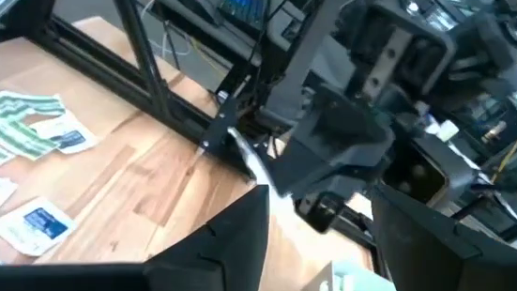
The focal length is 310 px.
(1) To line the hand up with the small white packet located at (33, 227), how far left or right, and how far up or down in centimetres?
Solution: left: 26.6 centimeters, down: 12.4 centimeters
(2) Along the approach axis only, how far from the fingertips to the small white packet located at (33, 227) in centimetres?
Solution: 14.8 centimeters
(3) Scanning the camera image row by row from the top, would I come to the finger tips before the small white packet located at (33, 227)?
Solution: yes
